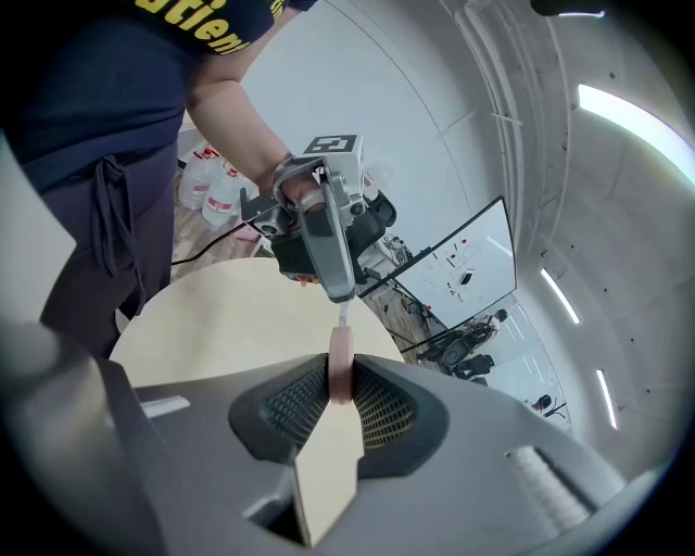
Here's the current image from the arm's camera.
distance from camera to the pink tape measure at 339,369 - 0.092 meters
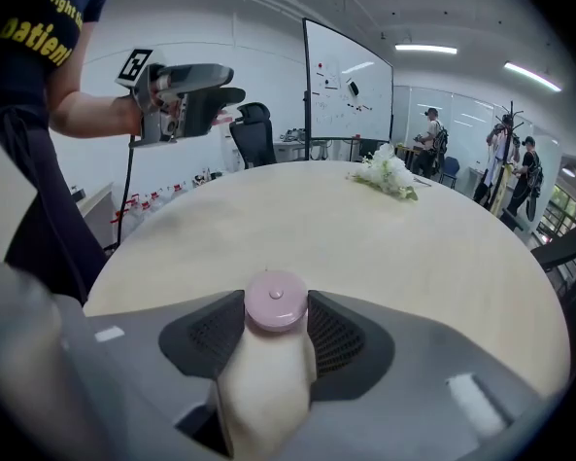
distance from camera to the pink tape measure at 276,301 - 0.115 meters
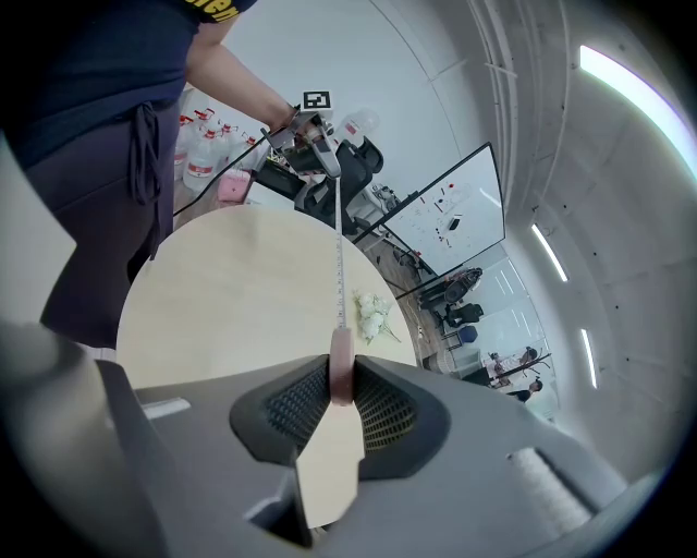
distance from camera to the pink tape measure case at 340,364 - 0.094 meters
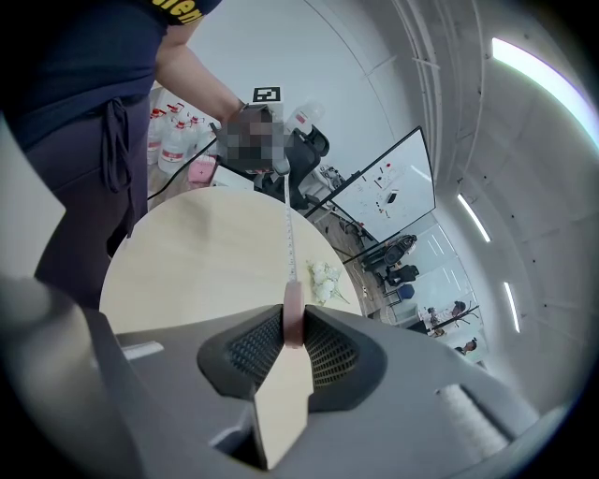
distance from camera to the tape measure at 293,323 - 0.091 meters
